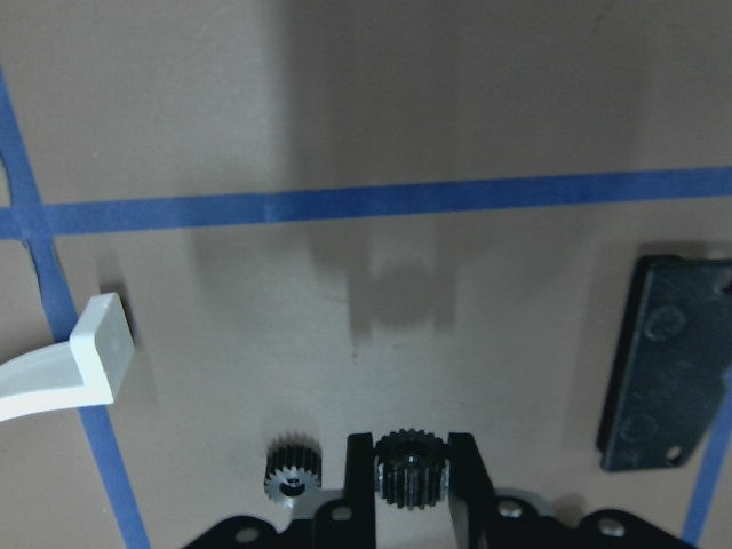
camera-to-gear at x=408, y=470 distance	134mm
sensor-to-spot at x=294, y=317 distance	180mm
the spot at x=442, y=78 z distance from camera	152mm
distance from camera to the spot at x=94, y=253	166mm
the spot at x=244, y=203 distance from lens	163mm
the gear at x=408, y=470 → the spot at x=244, y=203 length	91mm
the spot at x=570, y=307 / the spot at x=294, y=317 distance	96mm
the spot at x=418, y=185 distance from lens	165mm
